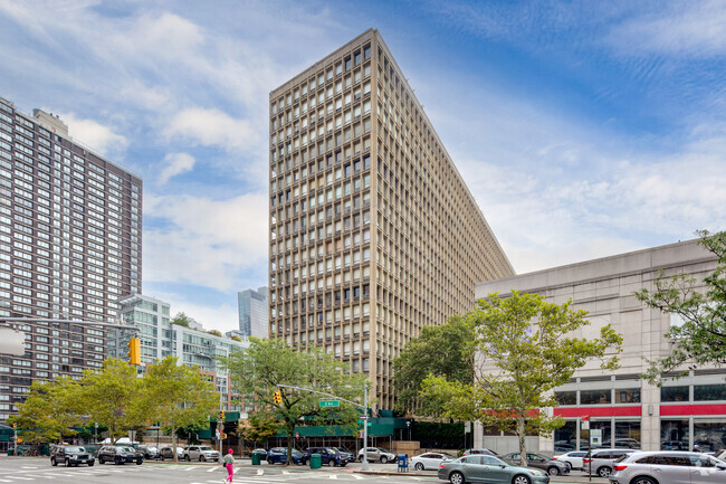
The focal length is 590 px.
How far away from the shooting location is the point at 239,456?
73.5 meters

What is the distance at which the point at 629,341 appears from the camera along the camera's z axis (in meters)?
42.9

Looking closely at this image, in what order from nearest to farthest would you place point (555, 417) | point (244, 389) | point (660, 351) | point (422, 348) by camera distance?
1. point (555, 417)
2. point (660, 351)
3. point (244, 389)
4. point (422, 348)

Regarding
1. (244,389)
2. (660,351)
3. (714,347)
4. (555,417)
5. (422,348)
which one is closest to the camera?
(714,347)

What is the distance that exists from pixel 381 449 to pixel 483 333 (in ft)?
88.4

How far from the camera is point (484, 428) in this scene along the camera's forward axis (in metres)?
50.8

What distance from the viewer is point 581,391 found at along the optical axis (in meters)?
45.0

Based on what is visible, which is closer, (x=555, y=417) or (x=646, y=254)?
(x=555, y=417)

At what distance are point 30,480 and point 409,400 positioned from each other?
49.7 meters

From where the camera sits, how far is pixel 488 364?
5188cm

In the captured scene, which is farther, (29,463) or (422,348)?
(422,348)

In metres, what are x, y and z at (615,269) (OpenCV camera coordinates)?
(19.04, 2.10, 44.22)

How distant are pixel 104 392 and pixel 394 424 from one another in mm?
35291

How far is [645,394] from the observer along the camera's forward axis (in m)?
41.6

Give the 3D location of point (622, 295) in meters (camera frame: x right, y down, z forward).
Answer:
(19.28, 3.98, 43.62)

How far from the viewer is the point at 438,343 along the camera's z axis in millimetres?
68562

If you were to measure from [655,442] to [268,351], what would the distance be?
3087cm

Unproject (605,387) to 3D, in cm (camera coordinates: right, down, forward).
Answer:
(1812, 1083, 4381)

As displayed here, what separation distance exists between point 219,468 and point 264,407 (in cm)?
842

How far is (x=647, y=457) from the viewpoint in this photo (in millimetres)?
23062

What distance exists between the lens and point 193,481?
32281mm

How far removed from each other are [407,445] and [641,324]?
34975 millimetres

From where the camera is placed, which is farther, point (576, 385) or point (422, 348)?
point (422, 348)
